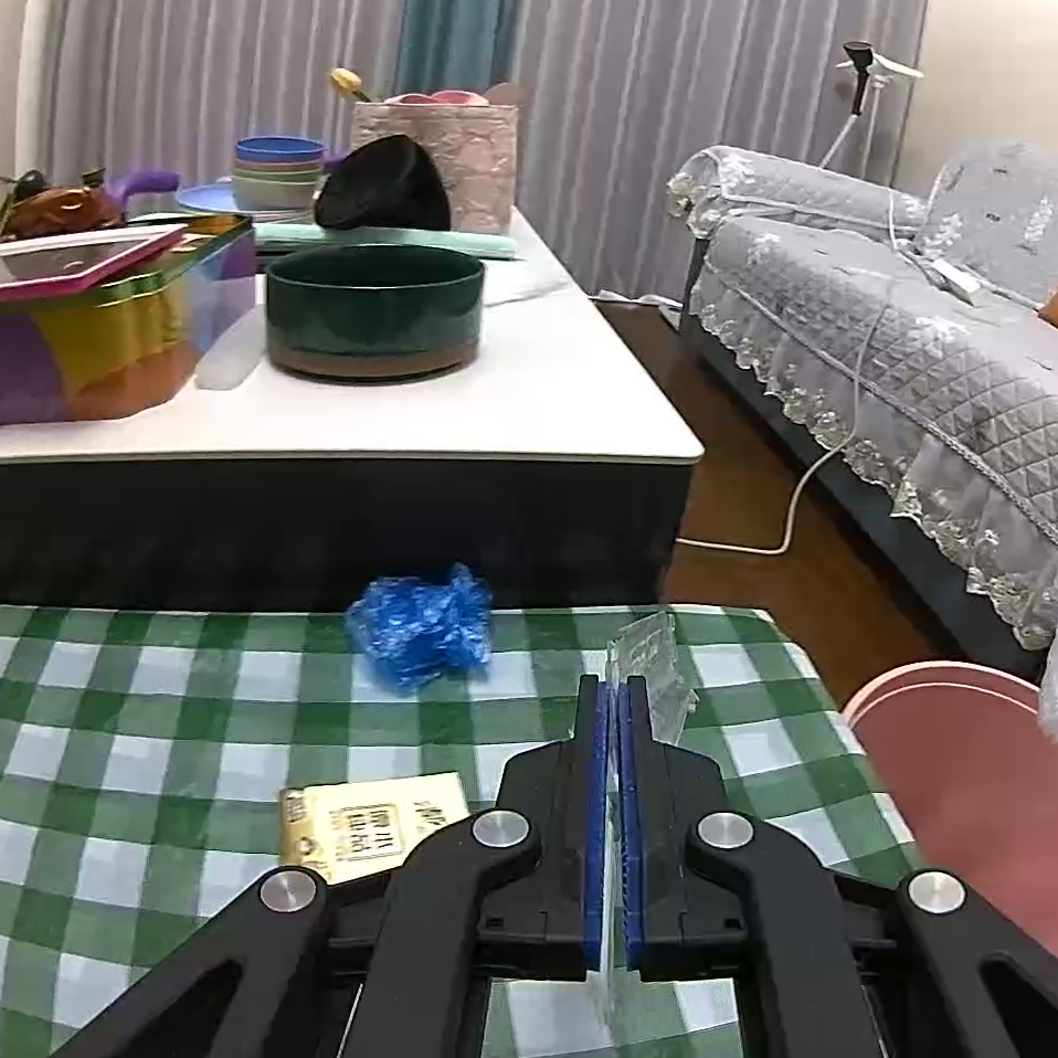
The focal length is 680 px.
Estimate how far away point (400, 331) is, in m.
0.356
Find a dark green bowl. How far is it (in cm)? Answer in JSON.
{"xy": [347, 311], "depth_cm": 33.9}
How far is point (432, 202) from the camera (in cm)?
64.8
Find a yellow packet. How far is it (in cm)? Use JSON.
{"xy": [347, 829], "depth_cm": 21.5}
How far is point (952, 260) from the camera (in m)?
1.565
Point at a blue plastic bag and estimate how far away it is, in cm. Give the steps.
Location: (421, 631)
Opposite edges: (412, 578), (430, 678)
Span in the image = √((430 − 412)² + (678 − 578)²) = 102 px
Real span ≈ 5.1 cm
Depth = focal length × real span ÷ span in the image = 680 × 5.1 ÷ 102 = 34.0 cm
